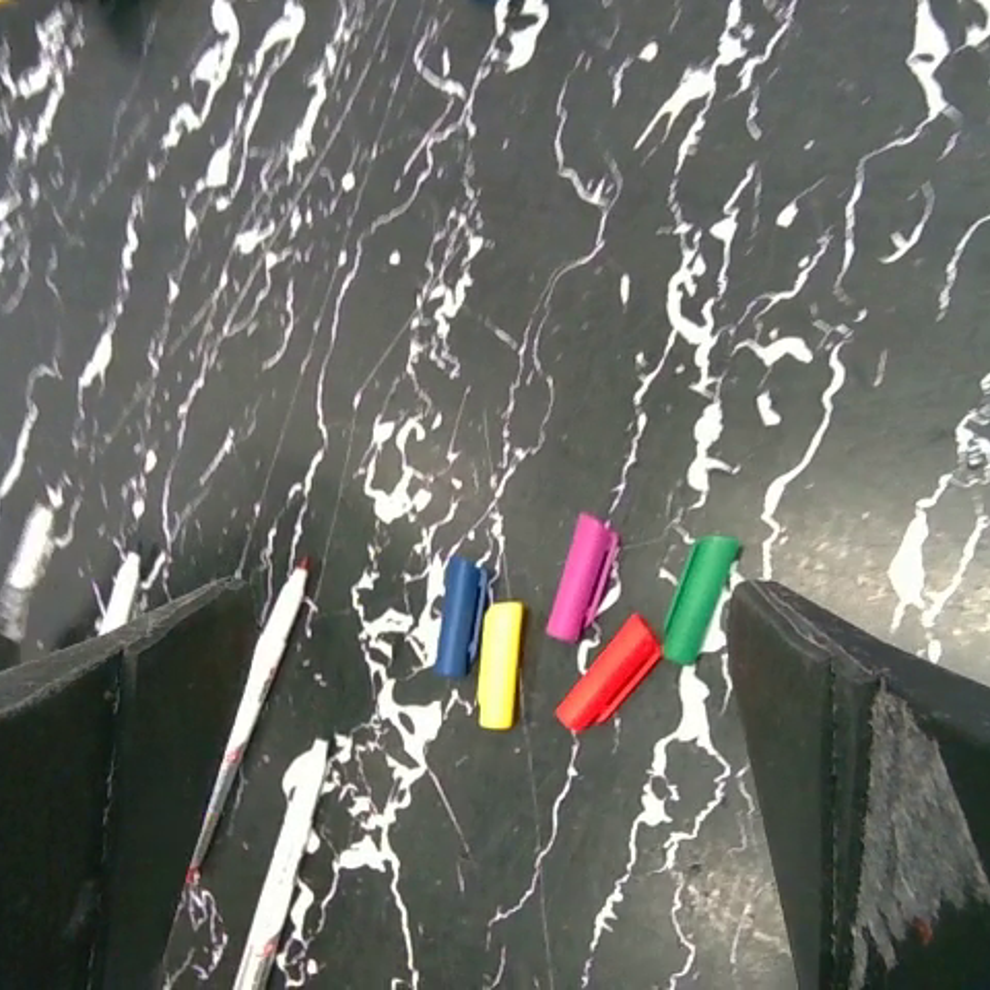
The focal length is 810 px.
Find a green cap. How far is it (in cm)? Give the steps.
Position in the image: (712, 555)
Endpoints: (672, 658), (721, 536)
Apparent size = √((721 - 672)² + (658 - 536)²) = 131 px
True size ≈ 4.1 cm
Depth = focal length × true size / apparent size = 810 × 4.1 / 131 = 25.4 cm
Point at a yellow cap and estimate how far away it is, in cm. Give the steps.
Position in the image: (502, 628)
Endpoints: (493, 729), (504, 604)
Apparent size = √((504 - 493)² + (729 - 604)²) = 125 px
True size ≈ 4.2 cm
Depth = focal length × true size / apparent size = 810 × 4.2 / 125 = 27.2 cm
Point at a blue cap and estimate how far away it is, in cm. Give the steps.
Position in the image: (465, 578)
Endpoints: (456, 678), (469, 561)
Apparent size = √((469 - 456)² + (678 - 561)²) = 118 px
True size ≈ 4.1 cm
Depth = focal length × true size / apparent size = 810 × 4.1 / 118 = 28.1 cm
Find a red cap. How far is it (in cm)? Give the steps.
Position in the image: (625, 661)
Endpoints: (571, 728), (650, 631)
Apparent size = √((650 - 571)² + (728 - 631)²) = 125 px
True size ≈ 4.1 cm
Depth = focal length × true size / apparent size = 810 × 4.1 / 125 = 26.6 cm
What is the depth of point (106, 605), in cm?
36.2
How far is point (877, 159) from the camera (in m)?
0.26
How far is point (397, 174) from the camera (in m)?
0.34
